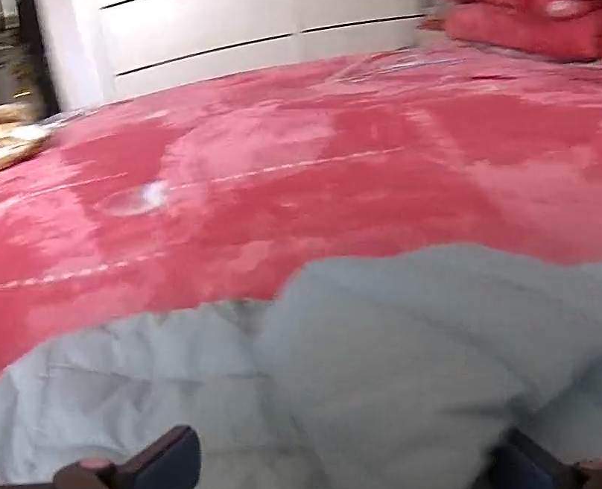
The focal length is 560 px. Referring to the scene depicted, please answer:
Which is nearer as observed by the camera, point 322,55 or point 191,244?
point 191,244

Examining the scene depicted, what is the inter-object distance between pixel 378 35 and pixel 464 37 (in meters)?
1.028

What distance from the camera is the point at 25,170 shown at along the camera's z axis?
75.7cm

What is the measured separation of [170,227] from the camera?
0.439 metres

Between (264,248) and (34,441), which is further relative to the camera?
(264,248)

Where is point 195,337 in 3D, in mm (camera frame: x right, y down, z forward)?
(-48, 41, 248)

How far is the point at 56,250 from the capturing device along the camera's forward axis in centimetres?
44.2

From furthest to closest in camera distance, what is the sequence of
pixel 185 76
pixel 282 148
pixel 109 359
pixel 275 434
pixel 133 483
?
pixel 185 76
pixel 282 148
pixel 109 359
pixel 275 434
pixel 133 483

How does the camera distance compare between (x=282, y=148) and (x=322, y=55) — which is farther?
(x=322, y=55)

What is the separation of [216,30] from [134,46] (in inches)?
13.27

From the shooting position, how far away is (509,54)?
1026 mm

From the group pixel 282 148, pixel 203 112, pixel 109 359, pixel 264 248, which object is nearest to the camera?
pixel 109 359

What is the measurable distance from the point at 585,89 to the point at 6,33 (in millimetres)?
2959

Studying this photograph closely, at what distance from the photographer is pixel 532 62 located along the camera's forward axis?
0.898 metres

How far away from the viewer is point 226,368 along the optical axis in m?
0.230

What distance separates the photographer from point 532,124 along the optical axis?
1.784 feet

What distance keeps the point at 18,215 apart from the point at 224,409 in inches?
17.59

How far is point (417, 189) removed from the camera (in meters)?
0.427

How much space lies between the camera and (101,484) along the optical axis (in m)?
0.084

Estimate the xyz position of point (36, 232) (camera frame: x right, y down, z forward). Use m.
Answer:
(-0.254, -0.017, 0.493)

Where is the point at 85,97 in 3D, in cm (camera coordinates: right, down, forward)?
(-92.9, -64.5, 221.1)

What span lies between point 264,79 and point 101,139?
0.428 metres

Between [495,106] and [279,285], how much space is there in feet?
1.398
